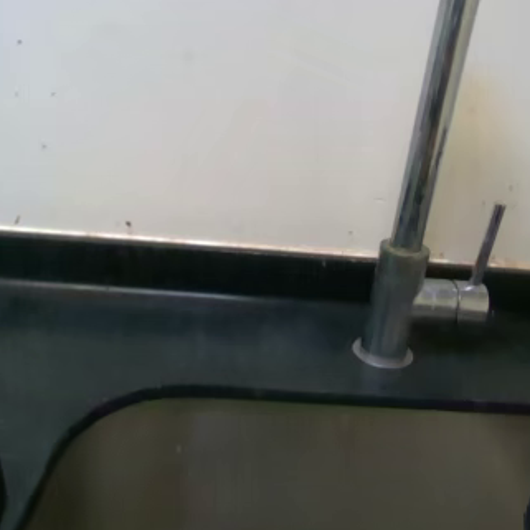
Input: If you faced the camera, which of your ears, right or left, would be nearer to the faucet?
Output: left
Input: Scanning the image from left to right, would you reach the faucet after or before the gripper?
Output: after
